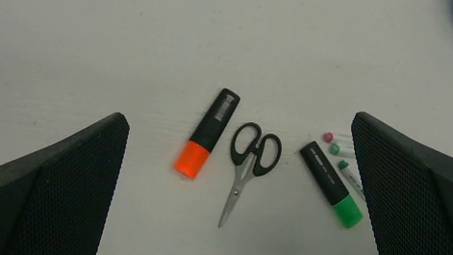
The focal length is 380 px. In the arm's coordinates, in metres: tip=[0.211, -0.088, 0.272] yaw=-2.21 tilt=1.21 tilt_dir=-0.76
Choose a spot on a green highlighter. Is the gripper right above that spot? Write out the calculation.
Green highlighter: at (332, 184)
Where the gripper would land: (164, 186)
Error right in the picture ≈ 0.187 m
Error up in the picture ≈ 0.006 m
Picture right, in the arm's axes = (cos(yaw), sin(yaw)) = (cos(-2.21), sin(-2.21)) = (-0.597, -0.803)
Picture up, in the arm's axes = (-sin(yaw), cos(yaw)) = (0.803, -0.597)
Move = error right × picture right + error up × picture up = 0.187 × (-0.597, -0.803) + 0.006 × (0.803, -0.597) = (-0.107, -0.154) m
New position = tip + move = (0.211, -0.088) + (-0.107, -0.154) = (0.104, -0.242) m
Length of the move = √((-0.107)² + (-0.154)²) = 0.188 m
Lined up (within 0.02 m)? 0.188 ≥ 0.02, so no
